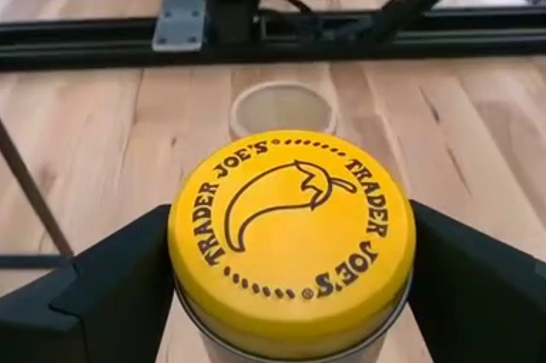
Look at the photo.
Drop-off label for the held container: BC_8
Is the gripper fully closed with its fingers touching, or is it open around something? Open around something
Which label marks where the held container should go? The held container should go to BC_8.
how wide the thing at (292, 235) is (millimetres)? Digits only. 45
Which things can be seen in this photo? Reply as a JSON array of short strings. ["container with a printed top", "pale round object", "black gripper fingers", "wooden surface", "black metal rail", "grey metal bracket"]
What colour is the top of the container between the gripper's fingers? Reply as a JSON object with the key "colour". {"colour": "yellow"}
